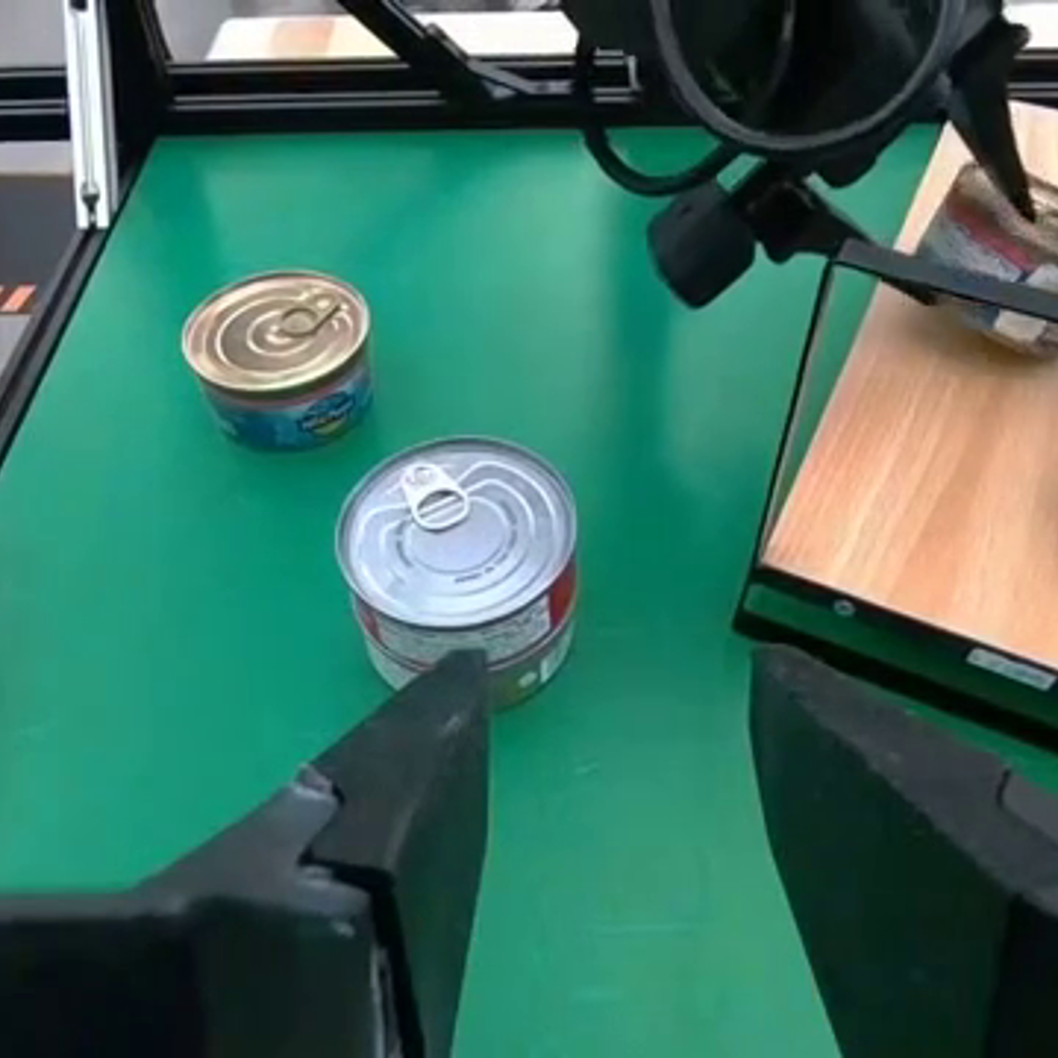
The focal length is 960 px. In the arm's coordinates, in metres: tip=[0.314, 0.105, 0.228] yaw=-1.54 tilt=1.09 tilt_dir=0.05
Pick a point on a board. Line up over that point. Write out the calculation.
Board: at (947, 471)
Where the gripper would land: below the picture
Offset right in the picture ≈ 0.148 m
Offset up in the picture ≈ 0.209 m
Picture right, in the arm's axes = (cos(yaw), sin(yaw)) = (cos(-1.54), sin(-1.54)) = (0.031, -1.000)
Picture up, in the arm's axes = (-sin(yaw), cos(yaw)) = (1.000, 0.031)
Move = offset right * picture right + offset up * picture up = 0.148 * (0.031, -1.000) + 0.209 * (1.000, 0.031) = (0.214, -0.142) m
Goal = tip + move = (0.314, 0.105) + (0.214, -0.142) = (0.528, -0.037) m
Length of the move = sqrt(0.214^2 + (-0.142)^2) = 0.257 m
Lined up already (within 0.02 m)? 0.257 >= 0.02, so no
